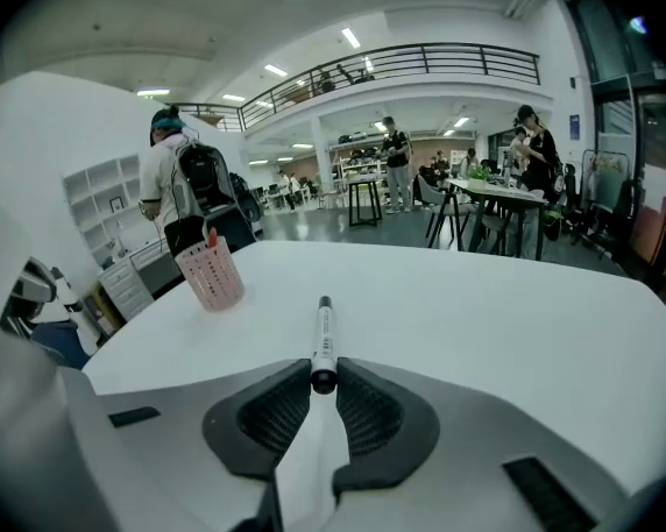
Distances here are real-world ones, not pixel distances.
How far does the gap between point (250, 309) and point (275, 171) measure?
5.629 m

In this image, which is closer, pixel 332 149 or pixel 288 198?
pixel 332 149

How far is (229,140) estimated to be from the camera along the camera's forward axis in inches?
107.23

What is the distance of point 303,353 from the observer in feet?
0.606

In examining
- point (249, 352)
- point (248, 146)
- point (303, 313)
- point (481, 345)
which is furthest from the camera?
point (248, 146)

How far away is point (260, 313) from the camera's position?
0.835 ft

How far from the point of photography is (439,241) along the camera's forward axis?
81.97 inches

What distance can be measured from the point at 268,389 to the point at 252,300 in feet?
0.812

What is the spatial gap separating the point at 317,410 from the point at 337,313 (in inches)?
4.90

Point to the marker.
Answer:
(324,325)

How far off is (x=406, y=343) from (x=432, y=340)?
0.098 feet

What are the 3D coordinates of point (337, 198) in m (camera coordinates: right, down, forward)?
(0.115, -1.797, 4.534)

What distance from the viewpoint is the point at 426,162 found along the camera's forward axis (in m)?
4.702

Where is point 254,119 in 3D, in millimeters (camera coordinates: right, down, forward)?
(-2263, -4362, 4076)

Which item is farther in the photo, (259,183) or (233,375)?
(259,183)

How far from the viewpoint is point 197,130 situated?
203.8cm

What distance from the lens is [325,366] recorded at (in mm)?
101

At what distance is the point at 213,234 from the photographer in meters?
0.228
